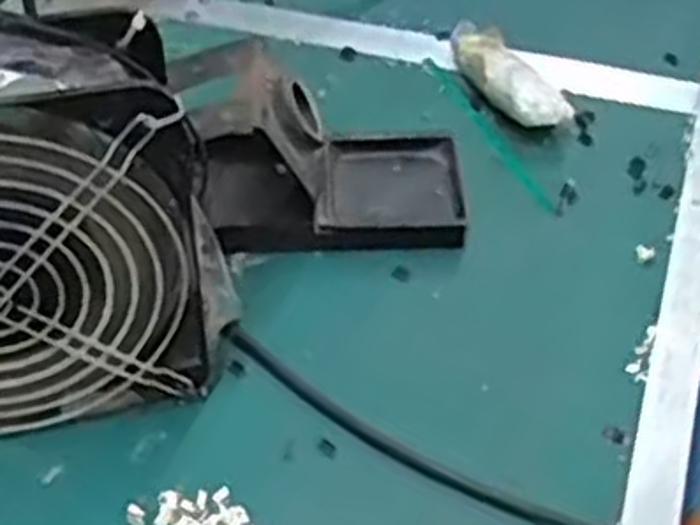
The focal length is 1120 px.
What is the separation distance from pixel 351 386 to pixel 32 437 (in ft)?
0.416

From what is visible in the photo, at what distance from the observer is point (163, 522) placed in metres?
0.402

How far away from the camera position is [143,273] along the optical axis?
0.396 m

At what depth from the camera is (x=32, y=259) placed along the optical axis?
379mm

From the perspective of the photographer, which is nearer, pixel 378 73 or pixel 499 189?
pixel 499 189

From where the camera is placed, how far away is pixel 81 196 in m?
0.367

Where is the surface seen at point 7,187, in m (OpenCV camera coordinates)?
(-0.111, -0.024, 0.360)

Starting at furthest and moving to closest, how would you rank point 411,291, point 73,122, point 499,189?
point 499,189, point 411,291, point 73,122

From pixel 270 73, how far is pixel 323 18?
192 millimetres

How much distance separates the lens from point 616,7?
1.201 m

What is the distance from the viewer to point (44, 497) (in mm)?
412

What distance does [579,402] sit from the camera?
45.2 centimetres

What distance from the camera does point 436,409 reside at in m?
0.440

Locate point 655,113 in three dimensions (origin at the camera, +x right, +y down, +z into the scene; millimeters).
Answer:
(162, -79, 602)

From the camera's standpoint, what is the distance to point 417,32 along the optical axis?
2.134ft

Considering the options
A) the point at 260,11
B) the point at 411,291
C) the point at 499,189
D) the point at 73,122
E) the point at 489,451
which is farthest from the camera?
the point at 260,11

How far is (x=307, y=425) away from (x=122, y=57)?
0.155m

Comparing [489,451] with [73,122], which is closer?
[73,122]

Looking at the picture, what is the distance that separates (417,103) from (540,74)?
0.218 ft

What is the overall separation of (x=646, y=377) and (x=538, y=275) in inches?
2.72

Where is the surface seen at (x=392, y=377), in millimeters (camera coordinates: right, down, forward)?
(17, 47, 450)

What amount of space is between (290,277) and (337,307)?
0.031m

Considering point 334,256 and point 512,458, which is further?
point 334,256
